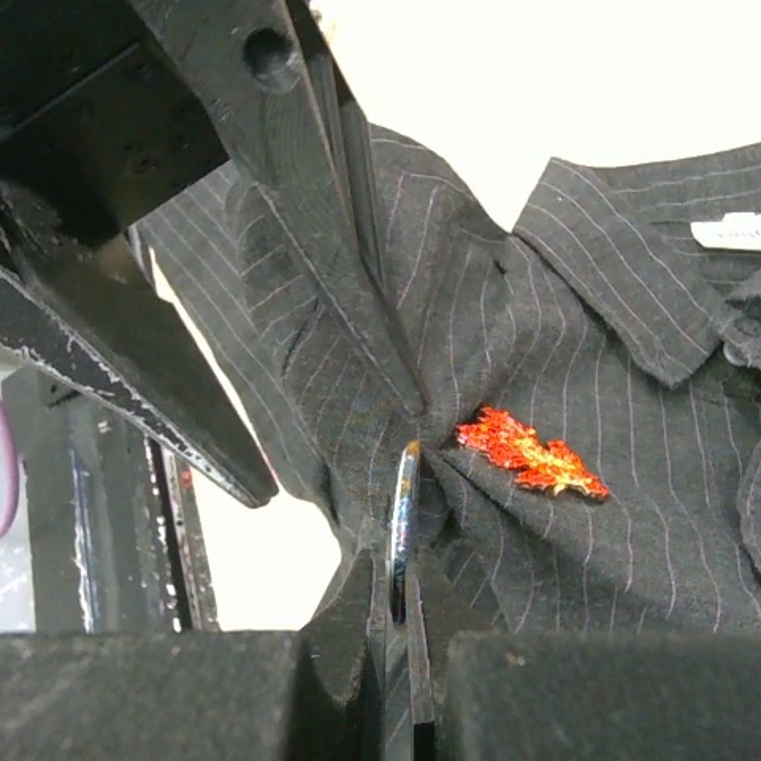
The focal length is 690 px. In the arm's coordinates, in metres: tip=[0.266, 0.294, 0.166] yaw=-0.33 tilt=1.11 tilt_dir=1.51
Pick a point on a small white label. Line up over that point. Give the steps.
Small white label: at (749, 230)
Spot straight below the gripper: (577, 578)
Error right in the image ≈ 0.081 m
Error up in the image ≈ 0.128 m
Image right, in the arm's axes = (cos(yaw), sin(yaw)) = (cos(-0.33), sin(-0.33)) = (0.946, -0.324)
Image up, in the arm's axes = (-sin(yaw), cos(yaw)) = (0.324, 0.946)
Move = error right × image right + error up × image up = 0.081 × (0.946, -0.324) + 0.128 × (0.324, 0.946) = (0.118, 0.095) m
Goal = tip + move = (0.266, 0.294) + (0.118, 0.095) = (0.384, 0.389) m
Distance to move = √(0.118² + 0.095²) = 0.151 m
Lined up before the move (within 0.02 m)? 0.151 ≥ 0.02, so no
